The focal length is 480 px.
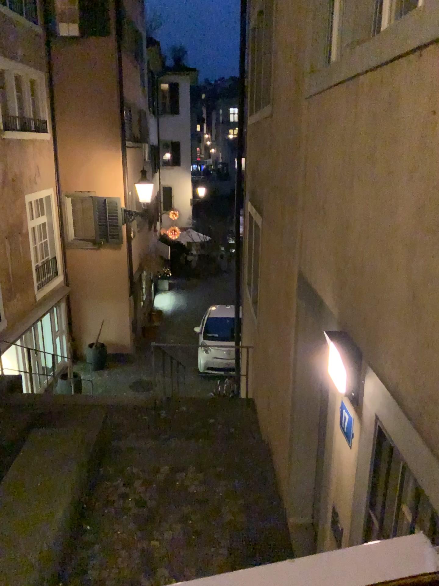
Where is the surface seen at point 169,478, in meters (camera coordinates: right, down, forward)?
(-0.49, 1.91, 4.80)

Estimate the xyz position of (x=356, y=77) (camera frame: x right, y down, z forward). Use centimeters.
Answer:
(62, -93, 215)

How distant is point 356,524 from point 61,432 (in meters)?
3.16

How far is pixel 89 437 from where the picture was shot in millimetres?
4711

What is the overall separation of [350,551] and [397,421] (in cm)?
120

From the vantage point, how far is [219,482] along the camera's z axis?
15.6 ft

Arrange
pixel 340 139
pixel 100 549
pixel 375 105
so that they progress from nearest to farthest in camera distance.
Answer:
pixel 375 105 < pixel 340 139 < pixel 100 549

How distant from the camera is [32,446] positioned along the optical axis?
419cm

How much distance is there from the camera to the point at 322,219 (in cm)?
287

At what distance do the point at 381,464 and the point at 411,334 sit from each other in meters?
0.69

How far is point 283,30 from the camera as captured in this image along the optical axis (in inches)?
151

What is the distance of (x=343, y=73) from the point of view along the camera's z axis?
234cm

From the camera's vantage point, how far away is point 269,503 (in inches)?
175

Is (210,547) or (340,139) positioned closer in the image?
(340,139)

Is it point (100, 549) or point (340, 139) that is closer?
point (340, 139)

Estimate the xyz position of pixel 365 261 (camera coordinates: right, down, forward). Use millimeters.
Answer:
(621, -108, 2035)

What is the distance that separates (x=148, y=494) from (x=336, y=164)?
139 inches

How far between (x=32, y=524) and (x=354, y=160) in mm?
3156

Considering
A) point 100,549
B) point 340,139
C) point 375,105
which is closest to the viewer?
point 375,105

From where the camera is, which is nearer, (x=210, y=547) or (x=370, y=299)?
(x=370, y=299)

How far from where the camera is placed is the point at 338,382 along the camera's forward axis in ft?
7.62

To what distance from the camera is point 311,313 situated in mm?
3254

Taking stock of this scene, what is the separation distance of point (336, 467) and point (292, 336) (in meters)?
1.39
